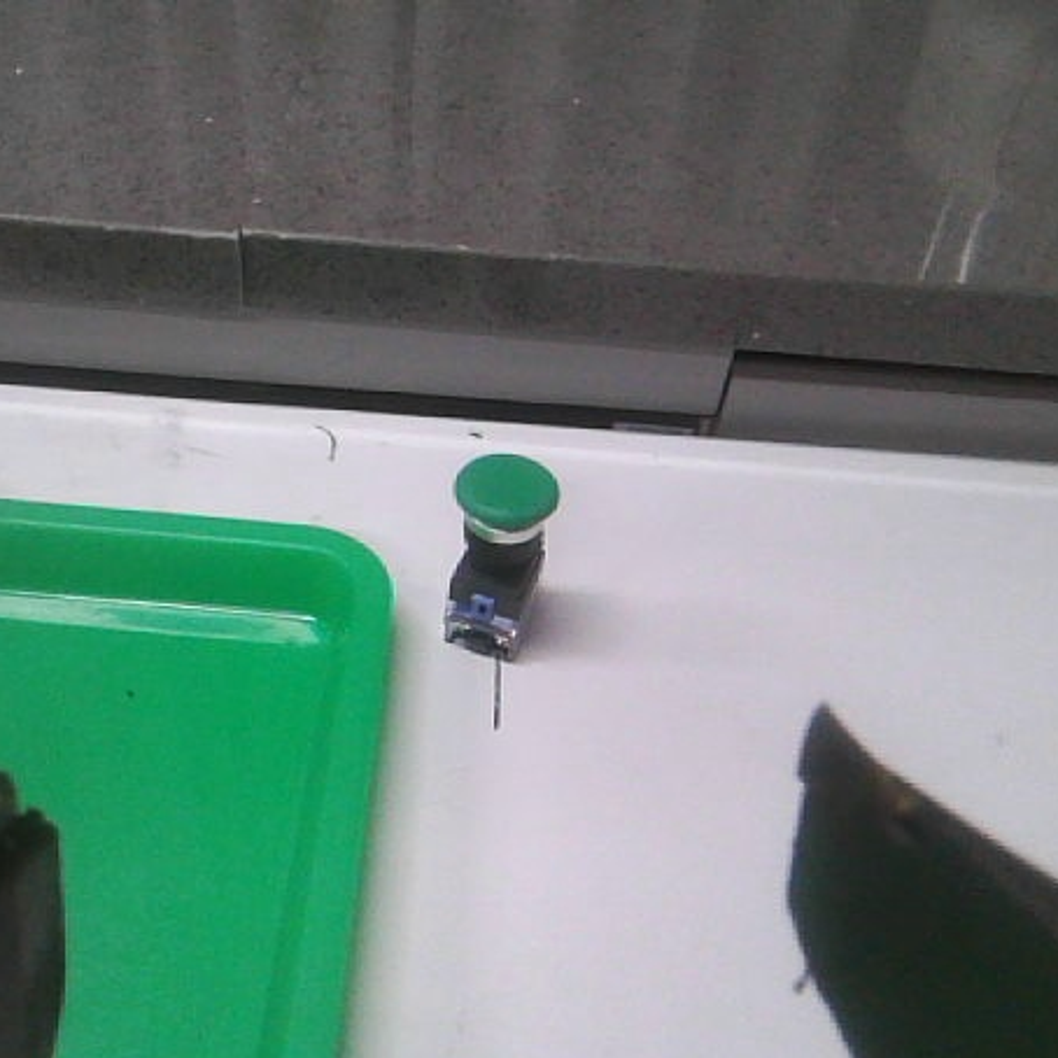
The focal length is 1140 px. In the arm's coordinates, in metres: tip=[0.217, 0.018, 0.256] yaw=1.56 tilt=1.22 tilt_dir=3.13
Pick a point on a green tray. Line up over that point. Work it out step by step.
Green tray: pixel (171, 676)
Spot straight below the gripper: below the image
Error right in the image ≈ -0.089 m
Error up in the image ≈ 0.225 m
Image right, in the arm's axes = (cos(yaw), sin(yaw)) = (cos(1.56), sin(1.56)) = (0.011, 1.000)
Image up, in the arm's axes = (-sin(yaw), cos(yaw)) = (-1.000, 0.011)
Move = error right × image right + error up × image up = -0.089 × (0.011, 1.000) + 0.225 × (-1.000, 0.011) = (-0.226, -0.087) m
Target = tip + move = (0.217, 0.018) + (-0.226, -0.087) = (-0.009, -0.069) m
Length of the move = √((-0.226)² + (-0.087)²) = 0.242 m
Lined up already (within 0.02 m)? 0.242 ≥ 0.02, so no
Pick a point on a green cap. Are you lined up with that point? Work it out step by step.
Green cap: pixel (506, 490)
Spot straight below the gripper: below the image
Error right in the image ≈ 0.035 m
Error up in the image ≈ 0.251 m
Image right, in the arm's axes = (cos(yaw), sin(yaw)) = (cos(1.56), sin(1.56)) = (0.011, 1.000)
Image up, in the arm's axes = (-sin(yaw), cos(yaw)) = (-1.000, 0.011)
Move = error right × image right + error up × image up = 0.035 × (0.011, 1.000) + 0.251 × (-1.000, 0.011) = (-0.251, 0.038) m
Target = tip + move = (0.217, 0.018) + (-0.251, 0.038) = (-0.034, 0.056) m
Length of the move = √((-0.251)² + 0.038²) = 0.254 m
Lined up (within 0.02 m)? 0.254 ≥ 0.02, so no
